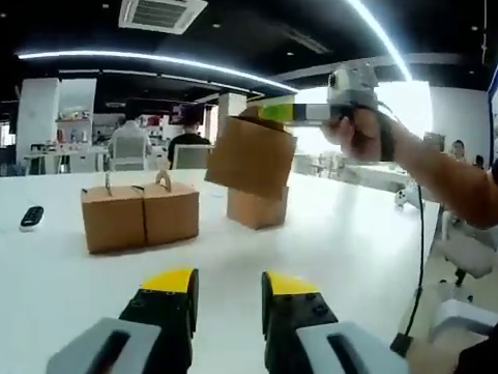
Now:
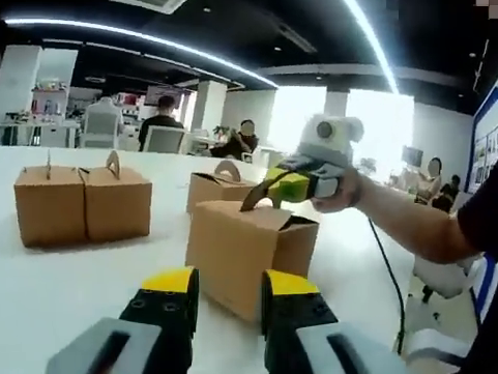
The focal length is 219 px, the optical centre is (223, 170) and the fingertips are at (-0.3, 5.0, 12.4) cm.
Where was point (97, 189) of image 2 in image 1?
[154, 200]
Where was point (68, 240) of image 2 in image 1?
[129, 245]
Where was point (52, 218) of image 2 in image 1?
[116, 227]
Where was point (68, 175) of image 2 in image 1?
[127, 191]
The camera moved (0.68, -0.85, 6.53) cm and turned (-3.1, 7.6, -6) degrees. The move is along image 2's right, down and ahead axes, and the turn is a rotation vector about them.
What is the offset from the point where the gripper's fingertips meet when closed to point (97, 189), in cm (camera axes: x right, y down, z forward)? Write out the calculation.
Same point in image 1: (154, 200)
Lens distortion: too large to triangulate
Depth by eye ≈ 24.1 cm
Right of the camera ≈ -15.8 cm
Down from the camera ≈ 2.3 cm
Offset = (right, down, depth) - fingertips = (-15.8, 2.3, 24.1) - (-0.3, 5.0, 12.4) = (-15.5, -2.7, 11.7) cm
Between the fingers? no
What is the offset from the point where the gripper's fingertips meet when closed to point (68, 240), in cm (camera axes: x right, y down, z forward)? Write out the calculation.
Same point in image 1: (129, 245)
Lens distortion: too large to triangulate
Depth by eye ≈ 22.4 cm
Right of the camera ≈ -20.4 cm
Down from the camera ≈ 9.2 cm
Offset = (right, down, depth) - fingertips = (-20.4, 9.2, 22.4) - (-0.3, 5.0, 12.4) = (-20.1, 4.2, 10.0) cm
Between the fingers? no
